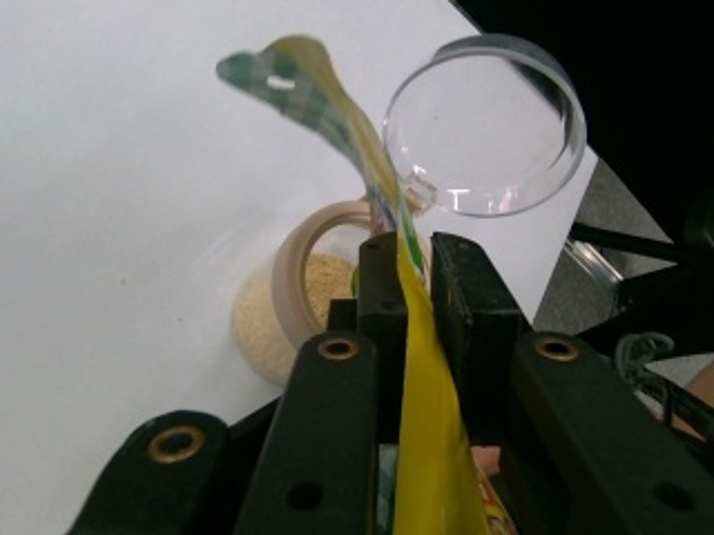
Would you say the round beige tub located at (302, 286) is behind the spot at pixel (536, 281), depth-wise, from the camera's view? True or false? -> False.
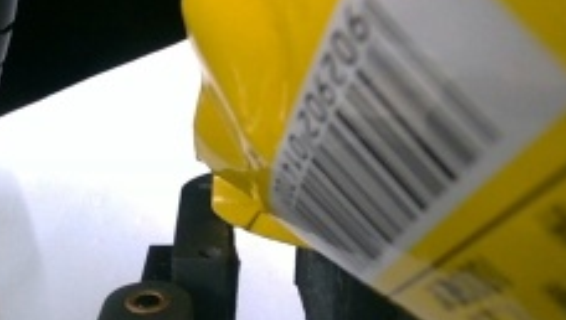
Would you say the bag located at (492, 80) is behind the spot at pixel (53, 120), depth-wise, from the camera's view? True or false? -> False.
